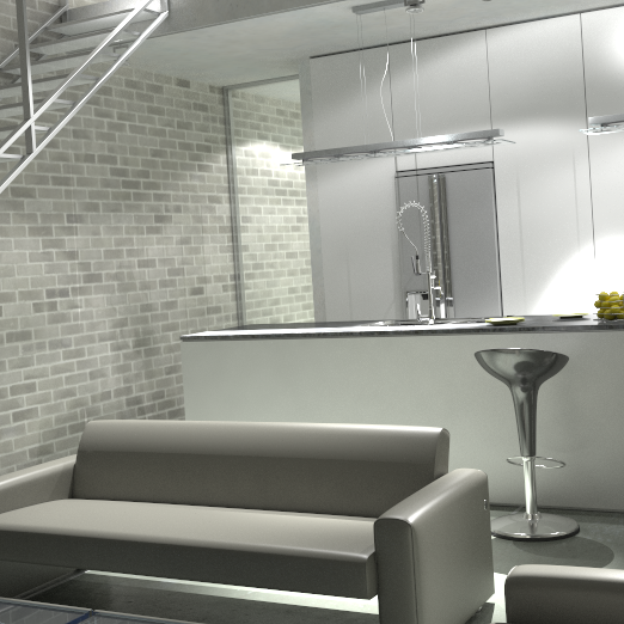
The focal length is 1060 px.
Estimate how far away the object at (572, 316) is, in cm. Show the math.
Edge pixels: (556, 317), (588, 316)
True size ≈ 18.2 cm
Apparent size = √((588 - 556)² + (317 - 316)²) = 32 px
Depth = focal length × true size / apparent size = 1060 × 18.2 / 32 = 602.9 cm
